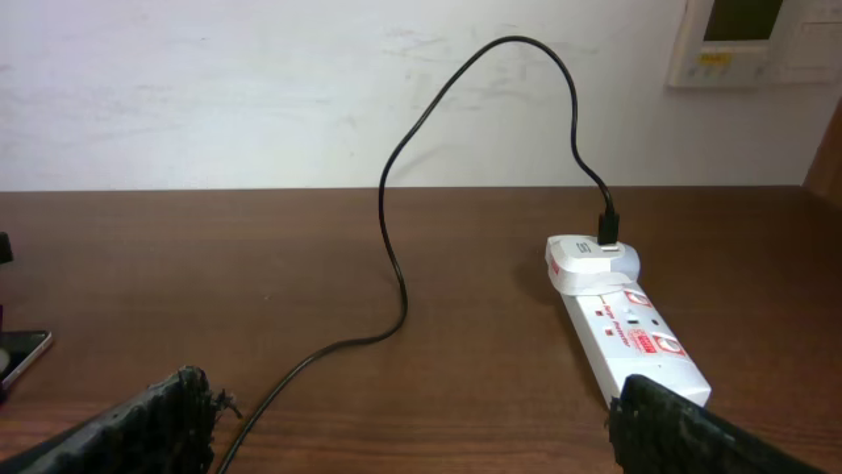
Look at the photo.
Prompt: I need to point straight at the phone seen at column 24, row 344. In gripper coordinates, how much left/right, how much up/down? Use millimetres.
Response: left by 320, down by 152

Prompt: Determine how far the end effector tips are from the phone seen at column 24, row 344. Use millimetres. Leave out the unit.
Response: 408

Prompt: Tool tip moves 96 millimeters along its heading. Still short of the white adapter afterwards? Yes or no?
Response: Yes.

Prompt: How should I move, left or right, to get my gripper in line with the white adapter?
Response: right

